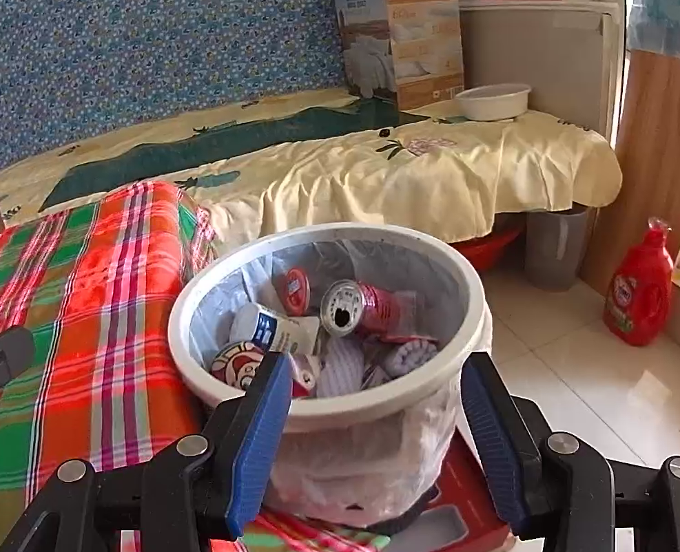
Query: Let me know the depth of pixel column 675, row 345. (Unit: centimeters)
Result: 84.7 cm
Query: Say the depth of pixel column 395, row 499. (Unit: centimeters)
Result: 25.8 cm
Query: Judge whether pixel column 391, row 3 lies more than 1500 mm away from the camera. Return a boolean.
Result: false
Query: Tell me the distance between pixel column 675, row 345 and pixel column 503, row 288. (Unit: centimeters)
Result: 53.1 cm
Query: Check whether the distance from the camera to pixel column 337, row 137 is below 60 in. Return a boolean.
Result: true
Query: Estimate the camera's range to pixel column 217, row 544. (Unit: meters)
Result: 0.173 m
